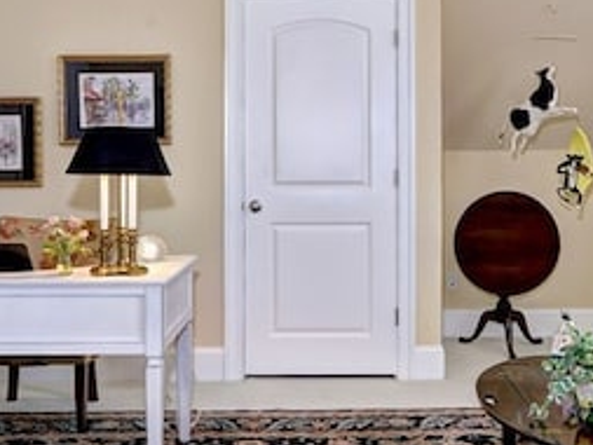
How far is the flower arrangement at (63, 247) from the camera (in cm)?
295.4
